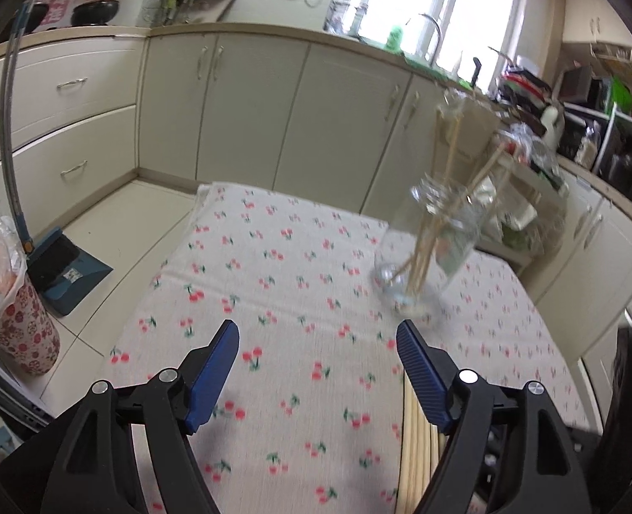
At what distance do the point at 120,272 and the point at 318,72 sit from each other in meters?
0.946

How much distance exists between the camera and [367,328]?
0.210 metres

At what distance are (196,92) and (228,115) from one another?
0.616 ft

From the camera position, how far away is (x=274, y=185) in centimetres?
103.6

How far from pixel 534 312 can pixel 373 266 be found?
301 millimetres

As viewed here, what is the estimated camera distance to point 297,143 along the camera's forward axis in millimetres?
916

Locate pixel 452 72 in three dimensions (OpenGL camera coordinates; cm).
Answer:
(78.9, 106.8, -105.9)

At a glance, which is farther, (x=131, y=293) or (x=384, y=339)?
(x=131, y=293)

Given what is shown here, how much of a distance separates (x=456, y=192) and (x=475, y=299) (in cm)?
17.0

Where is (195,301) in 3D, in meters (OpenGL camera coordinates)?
(-0.091, -0.034, -0.178)

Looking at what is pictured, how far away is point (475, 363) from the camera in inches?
8.00

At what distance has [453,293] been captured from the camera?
11.26 inches

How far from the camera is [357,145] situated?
0.886m

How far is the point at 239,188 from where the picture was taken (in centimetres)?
32.8

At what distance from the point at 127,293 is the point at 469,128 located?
118.0 centimetres

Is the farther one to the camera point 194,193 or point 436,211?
point 194,193

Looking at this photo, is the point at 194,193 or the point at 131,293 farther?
the point at 194,193

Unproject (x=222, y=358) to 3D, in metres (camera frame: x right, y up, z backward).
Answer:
(-0.037, -0.040, -0.091)

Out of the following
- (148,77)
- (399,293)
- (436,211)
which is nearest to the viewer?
(436,211)

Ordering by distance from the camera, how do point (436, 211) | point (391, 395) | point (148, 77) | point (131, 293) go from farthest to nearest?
point (148, 77), point (131, 293), point (436, 211), point (391, 395)

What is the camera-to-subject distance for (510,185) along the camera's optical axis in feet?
2.197

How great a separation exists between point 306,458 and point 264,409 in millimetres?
40

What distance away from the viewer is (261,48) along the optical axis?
2.299ft
